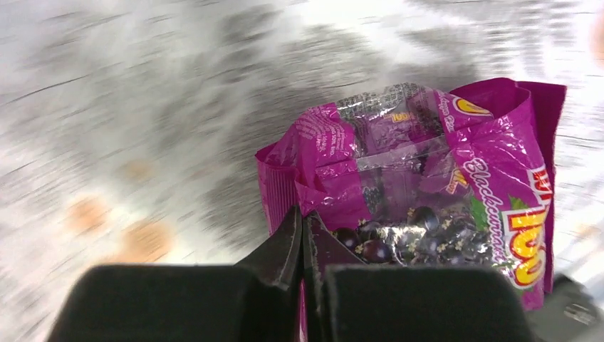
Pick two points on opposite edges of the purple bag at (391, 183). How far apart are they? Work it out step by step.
Physical span ~ 13.8 cm
Edges: (259, 174), (552, 196)
Apparent span = sqrt((552 - 259)**2 + (196 - 174)**2) = 294 px
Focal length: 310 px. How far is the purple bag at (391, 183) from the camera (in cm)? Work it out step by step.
Depth = focal length * physical span / apparent span = 310 * 13.8 / 294 = 14.6 cm
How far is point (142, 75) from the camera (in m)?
0.17
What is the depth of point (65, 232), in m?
0.20
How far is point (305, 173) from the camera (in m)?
0.14
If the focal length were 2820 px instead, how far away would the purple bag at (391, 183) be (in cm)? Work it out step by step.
Depth = focal length * physical span / apparent span = 2820 * 13.8 / 294 = 132.4 cm
